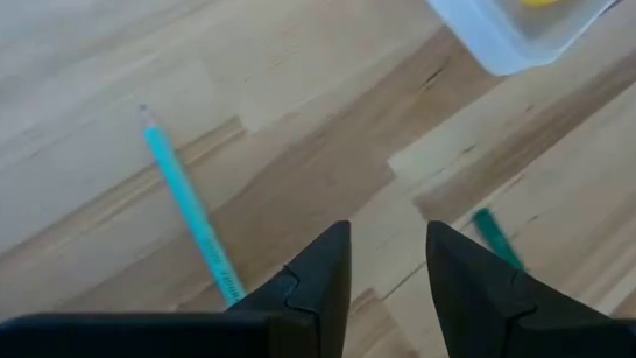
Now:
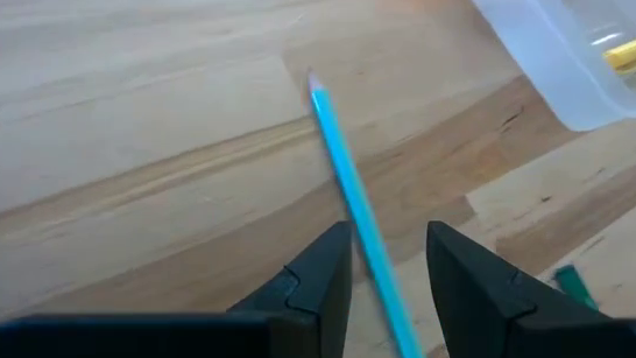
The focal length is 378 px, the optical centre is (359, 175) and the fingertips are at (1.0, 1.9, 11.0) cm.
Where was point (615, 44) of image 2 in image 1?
out of view
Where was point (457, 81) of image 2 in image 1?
[376, 48]
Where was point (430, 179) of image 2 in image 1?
[354, 151]
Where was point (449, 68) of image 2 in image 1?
[367, 35]
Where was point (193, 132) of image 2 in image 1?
[140, 154]
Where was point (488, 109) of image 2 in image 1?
[411, 68]
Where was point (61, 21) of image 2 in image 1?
[3, 81]
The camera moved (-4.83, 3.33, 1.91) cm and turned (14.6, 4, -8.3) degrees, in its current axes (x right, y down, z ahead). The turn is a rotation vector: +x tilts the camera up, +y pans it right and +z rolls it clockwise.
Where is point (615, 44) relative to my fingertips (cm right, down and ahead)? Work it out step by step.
Same point in image 1: out of view, so can't triangulate
Depth by eye ~ 22.9 cm
Right of the camera ~ 15.7 cm
Down from the camera ~ -8.0 cm
Offset = (right, down, depth) - fingertips = (15.7, -8.0, 22.9) - (1.0, 1.9, 11.0) = (14.7, -9.9, 11.9) cm
Would closing now pinch that exact spot? no
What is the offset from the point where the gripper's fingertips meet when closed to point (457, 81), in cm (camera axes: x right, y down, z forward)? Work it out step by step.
Same point in image 1: (376, 48)
Lens distortion: small
Corrected for the turn = (376, 48) rotated by (-14.6, -4, 8.3) degrees = (360, 150)
Disparity in x = 360 - 457 = -97 px
Pixels from centre = 360 - 359 = 1 px
Depth = (focal length * move right - pixels from centre * move ahead) / disparity = (378 * (-4.83) - 1 * 1.91) / (-97) = (-1825.74 - 1.91) / (-97) = -1827.65 / (-97) = 18.8 cm
Right of the camera = (x - centre x) * depth / focal length = (457 - 359) * 18.8 / 378 = 4.9 cm
Down from the camera = (y - centre y) * depth / focal length = (81 - 175) * 18.8 / 378 = -4.7 cm
Offset = (right, down, depth) - fingertips = (4.9, -4.7, 18.8) - (1.0, 1.9, 11.0) = (3.9, -6.6, 7.8) cm
Would closing now pinch that exact spot? no
